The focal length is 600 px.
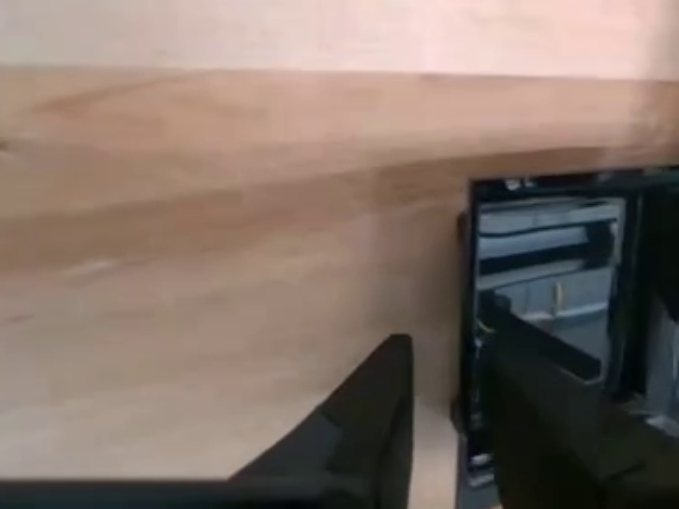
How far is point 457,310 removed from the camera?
0.378 ft

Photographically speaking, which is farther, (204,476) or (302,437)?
(204,476)

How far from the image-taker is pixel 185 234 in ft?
0.301

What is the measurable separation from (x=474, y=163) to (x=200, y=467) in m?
0.071

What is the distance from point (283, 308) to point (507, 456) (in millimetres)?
42

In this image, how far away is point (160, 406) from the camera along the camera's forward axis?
97mm

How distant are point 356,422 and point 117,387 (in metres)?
0.042

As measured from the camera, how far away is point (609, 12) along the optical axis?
4.36 inches

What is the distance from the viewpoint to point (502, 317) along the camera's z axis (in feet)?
0.357

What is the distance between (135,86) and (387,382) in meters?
0.053

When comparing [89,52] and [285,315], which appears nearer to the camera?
[89,52]

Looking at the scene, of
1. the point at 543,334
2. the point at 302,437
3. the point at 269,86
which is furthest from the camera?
the point at 543,334

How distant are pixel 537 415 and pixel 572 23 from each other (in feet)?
0.248

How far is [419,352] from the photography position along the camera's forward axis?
0.375ft

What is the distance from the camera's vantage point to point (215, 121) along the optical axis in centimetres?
8.9

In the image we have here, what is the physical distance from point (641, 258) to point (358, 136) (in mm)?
64

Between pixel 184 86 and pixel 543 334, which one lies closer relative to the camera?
pixel 184 86

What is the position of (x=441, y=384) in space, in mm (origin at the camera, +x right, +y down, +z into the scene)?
(20, 26, 118)

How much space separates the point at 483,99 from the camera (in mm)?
105

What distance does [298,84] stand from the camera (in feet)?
0.303

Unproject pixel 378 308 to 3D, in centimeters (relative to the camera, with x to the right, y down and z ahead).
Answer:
(0.7, 1.0, 10.8)

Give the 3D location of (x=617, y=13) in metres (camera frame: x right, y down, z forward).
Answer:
(0.054, -0.047, 0.111)

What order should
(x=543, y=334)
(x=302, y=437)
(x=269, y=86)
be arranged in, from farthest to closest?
(x=543, y=334)
(x=269, y=86)
(x=302, y=437)
